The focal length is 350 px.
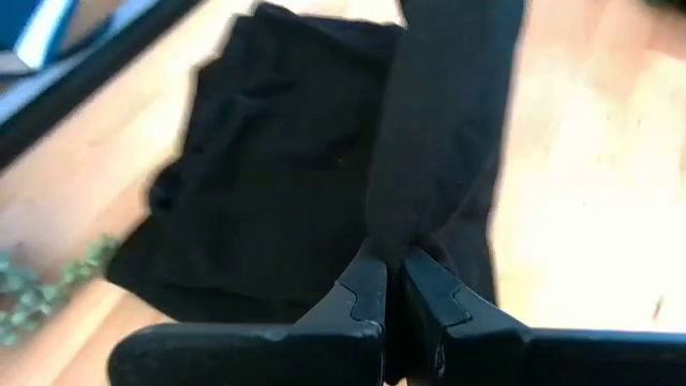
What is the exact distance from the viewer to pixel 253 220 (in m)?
0.254

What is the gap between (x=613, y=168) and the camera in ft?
0.900

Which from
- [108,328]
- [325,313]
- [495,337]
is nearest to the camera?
[495,337]

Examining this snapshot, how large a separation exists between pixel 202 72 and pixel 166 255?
0.565 ft

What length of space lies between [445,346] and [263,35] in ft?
1.119

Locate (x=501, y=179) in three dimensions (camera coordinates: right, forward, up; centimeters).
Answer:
(12.1, 27.1, 1.3)

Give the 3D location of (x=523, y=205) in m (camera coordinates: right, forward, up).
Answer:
(0.134, 0.261, -0.007)

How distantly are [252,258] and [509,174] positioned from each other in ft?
0.676

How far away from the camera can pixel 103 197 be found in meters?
0.269

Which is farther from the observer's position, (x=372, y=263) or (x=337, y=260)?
(x=337, y=260)

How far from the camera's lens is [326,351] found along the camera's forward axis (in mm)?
34

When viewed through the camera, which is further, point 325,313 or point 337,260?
point 337,260

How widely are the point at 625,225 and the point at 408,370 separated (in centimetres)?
25.9

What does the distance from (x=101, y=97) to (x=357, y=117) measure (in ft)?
0.772

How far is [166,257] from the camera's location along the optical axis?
0.240 metres

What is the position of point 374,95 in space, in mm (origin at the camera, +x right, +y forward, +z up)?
(25, 299, 87)

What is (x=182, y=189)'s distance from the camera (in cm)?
26.6

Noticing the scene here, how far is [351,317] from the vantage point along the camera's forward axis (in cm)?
6.0

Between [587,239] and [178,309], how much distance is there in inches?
11.43

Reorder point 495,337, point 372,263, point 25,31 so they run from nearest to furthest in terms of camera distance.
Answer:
point 495,337 < point 372,263 < point 25,31

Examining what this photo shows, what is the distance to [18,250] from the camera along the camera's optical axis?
0.250 m

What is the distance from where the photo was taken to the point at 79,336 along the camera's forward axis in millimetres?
224

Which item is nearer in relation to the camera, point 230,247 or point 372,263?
point 372,263
